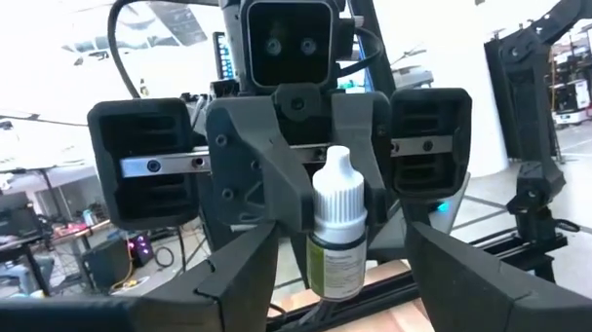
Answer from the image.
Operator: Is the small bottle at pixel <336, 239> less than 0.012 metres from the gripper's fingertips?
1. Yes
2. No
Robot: 2
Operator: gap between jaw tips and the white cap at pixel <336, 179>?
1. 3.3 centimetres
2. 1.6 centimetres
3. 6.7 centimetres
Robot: 1
